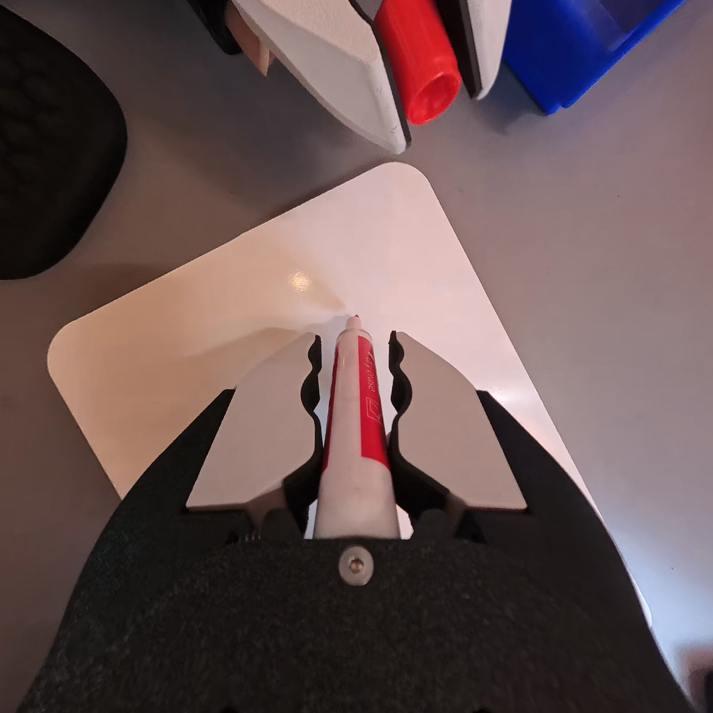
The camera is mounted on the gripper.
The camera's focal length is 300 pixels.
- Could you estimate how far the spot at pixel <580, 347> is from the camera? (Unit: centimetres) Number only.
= 17.8
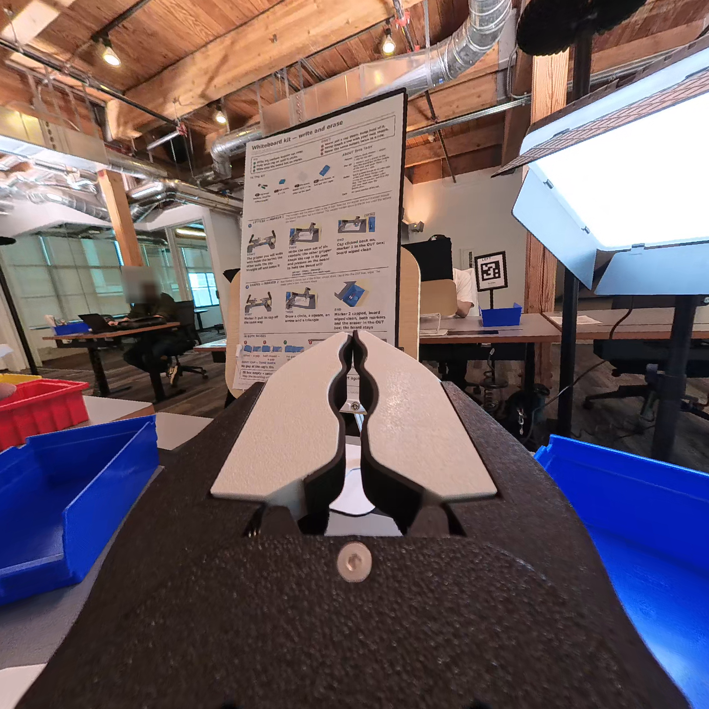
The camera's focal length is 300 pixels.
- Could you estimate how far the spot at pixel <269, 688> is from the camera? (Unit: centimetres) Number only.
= 3.8
